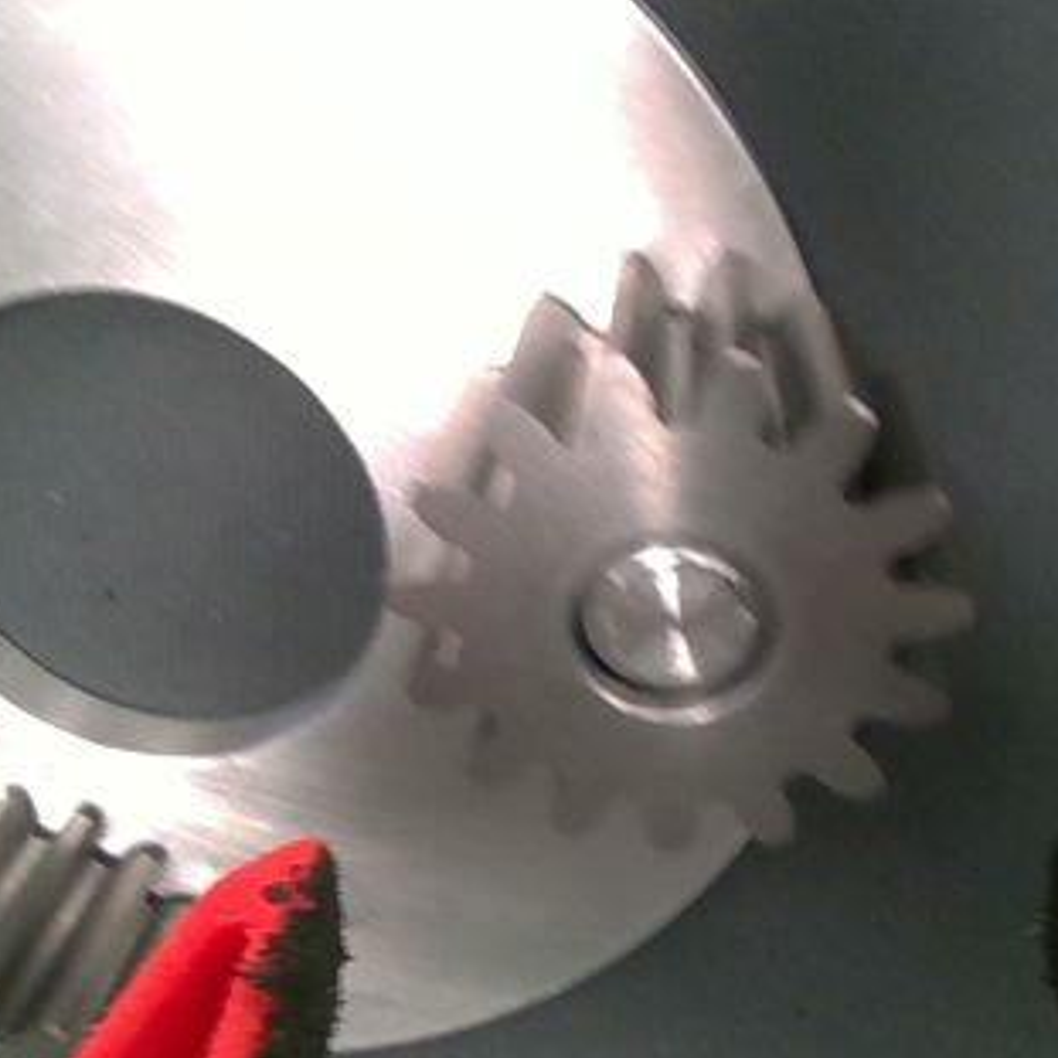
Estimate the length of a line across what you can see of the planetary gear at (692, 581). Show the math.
Real size ≈ 4.3 cm
Opposite edges: (555, 795), (839, 355)
Apparent size = √((839 - 555)² + (795 - 355)²) = 524 px
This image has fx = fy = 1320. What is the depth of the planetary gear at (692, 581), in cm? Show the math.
Depth = focal length · real size / apparent size = 1320 · 4.3 / 524 = 10.8 cm
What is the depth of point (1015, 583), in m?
0.129
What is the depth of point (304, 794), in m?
0.141
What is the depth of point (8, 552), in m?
0.136
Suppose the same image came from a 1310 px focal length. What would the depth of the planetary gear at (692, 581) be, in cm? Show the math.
Depth = focal length · real size / apparent size = 1310 · 4.3 / 524 = 10.8 cm
